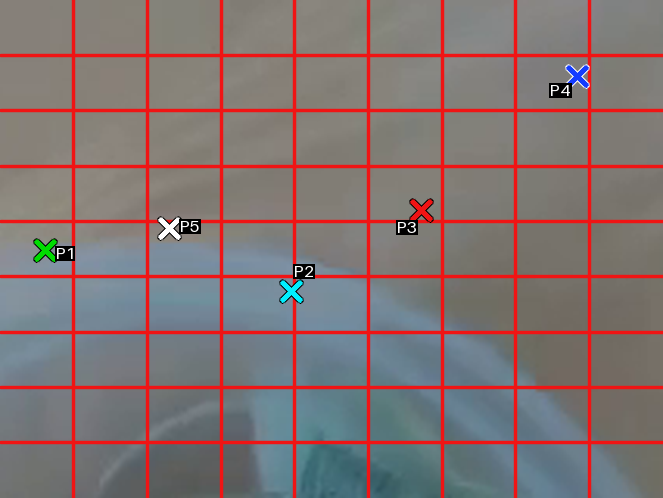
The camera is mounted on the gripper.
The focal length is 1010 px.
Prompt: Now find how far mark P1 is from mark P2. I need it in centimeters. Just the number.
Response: 3.9

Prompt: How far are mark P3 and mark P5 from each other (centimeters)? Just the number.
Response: 3.6

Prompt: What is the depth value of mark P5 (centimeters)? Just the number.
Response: 14.7

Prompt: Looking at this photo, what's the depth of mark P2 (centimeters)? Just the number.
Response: 14.2

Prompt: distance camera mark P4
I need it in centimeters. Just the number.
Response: 13.8

